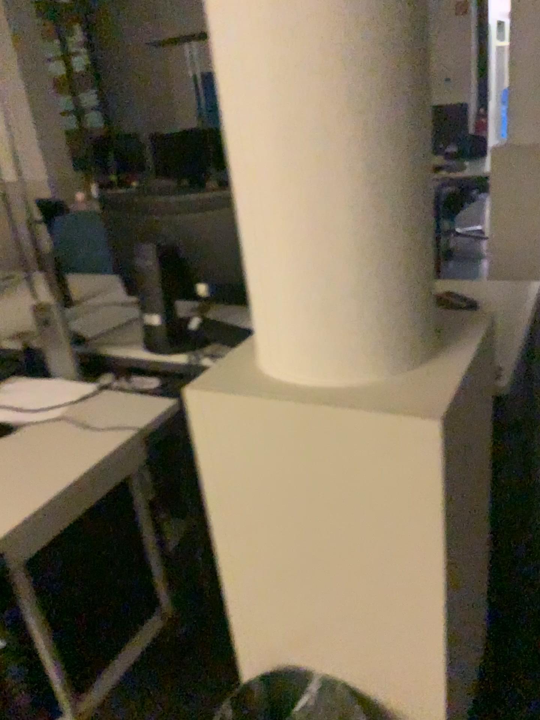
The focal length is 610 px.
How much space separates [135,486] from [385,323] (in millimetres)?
852

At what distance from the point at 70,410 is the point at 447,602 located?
41.0 inches

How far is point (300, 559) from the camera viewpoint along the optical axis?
1157mm

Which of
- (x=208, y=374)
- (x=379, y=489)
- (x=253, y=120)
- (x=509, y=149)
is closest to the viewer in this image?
(x=253, y=120)

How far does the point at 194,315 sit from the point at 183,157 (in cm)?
336

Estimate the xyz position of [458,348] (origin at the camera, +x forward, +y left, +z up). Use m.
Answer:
(1.11, -0.35, 0.01)

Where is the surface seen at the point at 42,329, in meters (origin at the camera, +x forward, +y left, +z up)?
(2.28, 0.85, 0.09)

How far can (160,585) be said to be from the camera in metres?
1.63

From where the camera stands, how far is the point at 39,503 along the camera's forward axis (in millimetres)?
1237

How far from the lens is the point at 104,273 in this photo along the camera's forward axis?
2.89m

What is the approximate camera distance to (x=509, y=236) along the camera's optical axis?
3.74 meters

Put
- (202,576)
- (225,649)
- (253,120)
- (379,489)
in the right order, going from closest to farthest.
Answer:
1. (253,120)
2. (379,489)
3. (225,649)
4. (202,576)

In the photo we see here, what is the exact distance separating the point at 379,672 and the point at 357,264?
31.6 inches

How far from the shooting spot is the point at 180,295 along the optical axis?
194cm

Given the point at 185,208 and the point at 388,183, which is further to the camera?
the point at 185,208

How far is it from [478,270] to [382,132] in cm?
327

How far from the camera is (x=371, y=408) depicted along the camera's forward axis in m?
0.96

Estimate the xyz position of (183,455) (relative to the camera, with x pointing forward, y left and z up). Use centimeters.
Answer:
(205, 29, -35)

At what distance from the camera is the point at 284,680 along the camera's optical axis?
1293mm

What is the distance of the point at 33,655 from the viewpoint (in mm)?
1311

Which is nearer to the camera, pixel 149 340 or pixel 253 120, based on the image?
pixel 253 120

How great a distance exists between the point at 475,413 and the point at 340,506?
339 millimetres

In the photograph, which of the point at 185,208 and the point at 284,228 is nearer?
the point at 284,228
